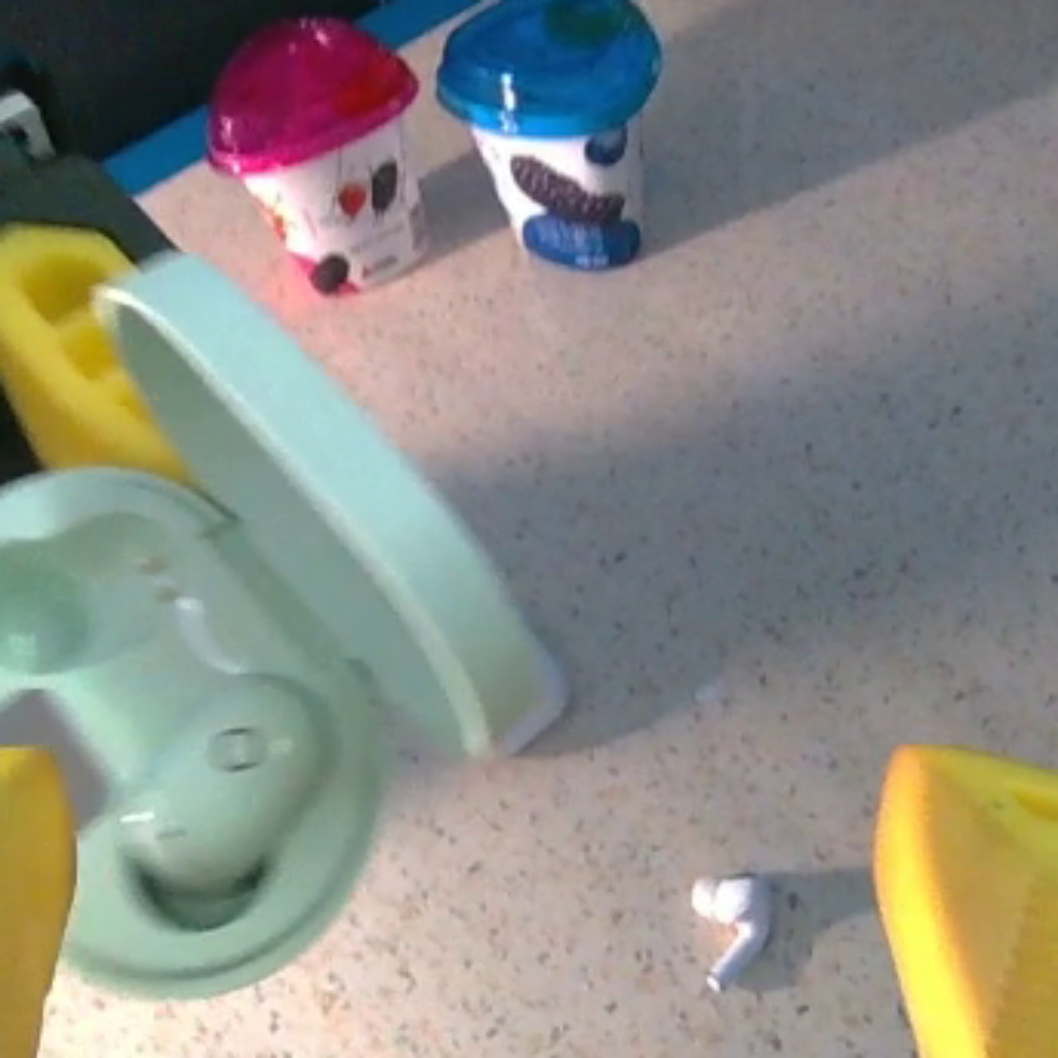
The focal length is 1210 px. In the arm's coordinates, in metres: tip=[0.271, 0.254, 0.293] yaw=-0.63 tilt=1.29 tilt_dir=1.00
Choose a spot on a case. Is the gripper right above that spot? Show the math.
Case: at (127, 736)
Where the gripper would land: below the picture
Offset right in the picture ≈ -0.037 m
Offset up in the picture ≈ 0.017 m
Picture right, in the arm's axes = (cos(yaw), sin(yaw)) = (cos(-0.63), sin(-0.63)) = (0.808, -0.589)
Picture up, in the arm's axes = (-sin(yaw), cos(yaw)) = (0.589, 0.808)
Move = offset right × picture right + offset up × picture up = -0.037 × (0.808, -0.589) + 0.017 × (0.589, 0.808) = (-0.020, 0.036) m
New position = tip + move = (0.271, 0.254) + (-0.020, 0.036) = (0.251, 0.290) m
Length of the move = √((-0.020)² + 0.036²) = 0.041 m
Lined up (within 0.02 m)? 0.041 ≥ 0.02, so no
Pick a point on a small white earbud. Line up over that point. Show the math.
Small white earbud: at (742, 905)
Where the gripper would land: below the picture
Offset right in the picture ≈ 0.022 m
Offset up in the picture ≈ 0.100 m
Picture right, in the arm's axes = (cos(yaw), sin(yaw)) = (cos(-0.63), sin(-0.63)) = (0.808, -0.589)
Picture up, in the arm's axes = (-sin(yaw), cos(yaw)) = (0.589, 0.808)
Move = offset right × picture right + offset up × picture up = 0.022 × (0.808, -0.589) + 0.100 × (0.589, 0.808) = (0.077, 0.068) m
New position = tip + move = (0.271, 0.254) + (0.077, 0.068) = (0.348, 0.322) m
Length of the move = √(0.077² + 0.068²) = 0.103 m
Lined up to begin with (within 0.02 m)? 0.103 ≥ 0.02, so no
